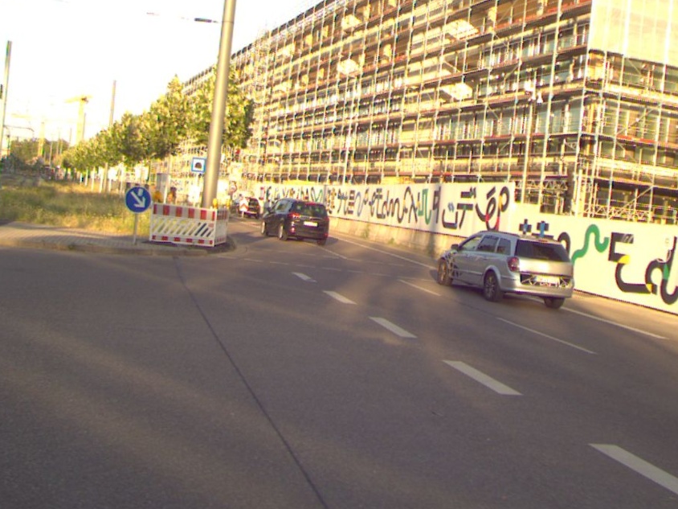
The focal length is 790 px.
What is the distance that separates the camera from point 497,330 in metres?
12.3

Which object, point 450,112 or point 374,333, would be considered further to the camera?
point 450,112

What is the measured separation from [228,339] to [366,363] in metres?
1.50

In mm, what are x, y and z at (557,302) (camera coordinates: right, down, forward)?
(4731, 993, 17184)

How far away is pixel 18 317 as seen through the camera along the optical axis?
8.28m

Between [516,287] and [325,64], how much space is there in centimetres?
6015

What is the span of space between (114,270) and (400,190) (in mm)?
26114

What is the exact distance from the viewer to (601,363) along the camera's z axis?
33.5ft

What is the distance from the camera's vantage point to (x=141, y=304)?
1030 centimetres

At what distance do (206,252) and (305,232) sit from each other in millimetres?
10124

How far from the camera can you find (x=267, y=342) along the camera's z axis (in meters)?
8.69

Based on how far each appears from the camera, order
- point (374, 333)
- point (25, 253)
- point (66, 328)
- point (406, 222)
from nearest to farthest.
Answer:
1. point (66, 328)
2. point (374, 333)
3. point (25, 253)
4. point (406, 222)

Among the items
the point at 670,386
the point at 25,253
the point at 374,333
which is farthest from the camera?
the point at 25,253

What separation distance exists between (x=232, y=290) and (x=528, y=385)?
20.0 feet

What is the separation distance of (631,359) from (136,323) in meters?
6.71

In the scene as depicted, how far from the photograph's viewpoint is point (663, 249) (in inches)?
770

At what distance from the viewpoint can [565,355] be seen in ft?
34.8

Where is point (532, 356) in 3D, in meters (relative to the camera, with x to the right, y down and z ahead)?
(2.47, 1.25, 10.17)

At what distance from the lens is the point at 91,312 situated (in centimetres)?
915

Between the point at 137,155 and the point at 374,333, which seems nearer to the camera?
the point at 374,333

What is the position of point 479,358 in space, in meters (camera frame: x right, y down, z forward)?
(1.65, 1.17, 9.38)

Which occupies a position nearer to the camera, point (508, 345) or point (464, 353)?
point (464, 353)

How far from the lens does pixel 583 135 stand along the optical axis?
38.7m
